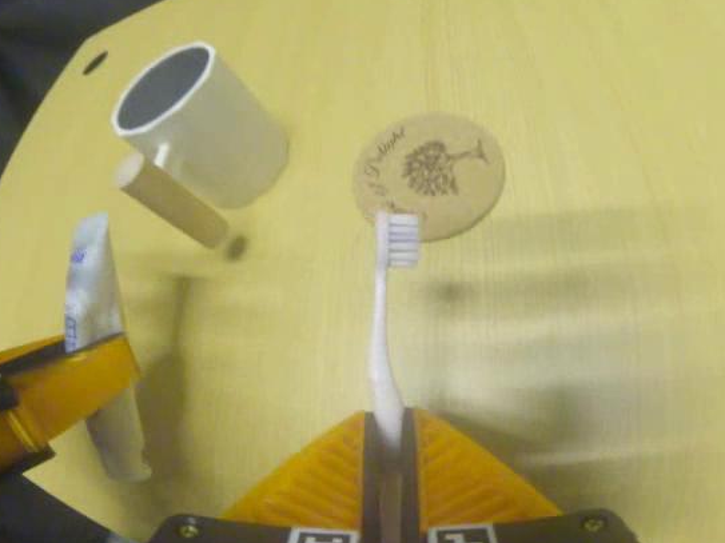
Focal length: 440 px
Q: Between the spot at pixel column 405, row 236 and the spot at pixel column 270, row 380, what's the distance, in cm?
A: Approximately 11.7 centimeters.
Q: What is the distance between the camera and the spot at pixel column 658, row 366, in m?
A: Maybe 0.154 meters.
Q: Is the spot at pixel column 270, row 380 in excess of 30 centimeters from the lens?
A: no
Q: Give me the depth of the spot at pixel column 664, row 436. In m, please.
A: About 0.142 meters.
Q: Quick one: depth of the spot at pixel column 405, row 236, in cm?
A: Approximately 15.2 centimeters.
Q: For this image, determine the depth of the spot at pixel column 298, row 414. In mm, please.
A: Its depth is about 200 millimeters.
